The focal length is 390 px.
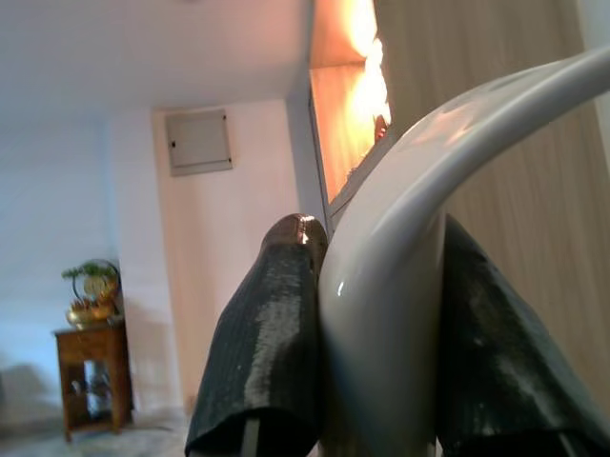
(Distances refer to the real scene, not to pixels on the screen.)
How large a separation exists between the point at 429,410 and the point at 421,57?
0.91 metres

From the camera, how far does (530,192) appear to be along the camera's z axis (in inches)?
33.07

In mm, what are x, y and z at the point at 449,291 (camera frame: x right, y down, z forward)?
(23, 11, 61)

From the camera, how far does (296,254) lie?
6.8 centimetres

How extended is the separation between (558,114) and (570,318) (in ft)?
3.07

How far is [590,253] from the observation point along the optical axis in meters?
0.82

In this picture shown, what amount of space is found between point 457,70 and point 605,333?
2.119ft

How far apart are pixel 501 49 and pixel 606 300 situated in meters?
0.59

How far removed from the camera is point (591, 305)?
2.675ft

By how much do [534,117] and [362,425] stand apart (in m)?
0.06

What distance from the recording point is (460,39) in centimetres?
84.5

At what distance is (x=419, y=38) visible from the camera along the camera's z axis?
2.775 ft

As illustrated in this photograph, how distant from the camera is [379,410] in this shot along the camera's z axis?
6.1 cm

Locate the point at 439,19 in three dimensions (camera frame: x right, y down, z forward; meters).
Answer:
(0.298, -0.450, 0.850)

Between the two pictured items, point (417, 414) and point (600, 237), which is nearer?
point (417, 414)

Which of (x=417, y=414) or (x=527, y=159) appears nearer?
(x=417, y=414)

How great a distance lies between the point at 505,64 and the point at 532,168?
0.783 ft

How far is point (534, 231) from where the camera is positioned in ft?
2.73

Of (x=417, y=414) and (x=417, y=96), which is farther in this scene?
(x=417, y=96)

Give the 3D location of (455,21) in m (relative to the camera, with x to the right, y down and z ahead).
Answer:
(0.331, -0.444, 0.847)

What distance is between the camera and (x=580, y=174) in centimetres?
84.6
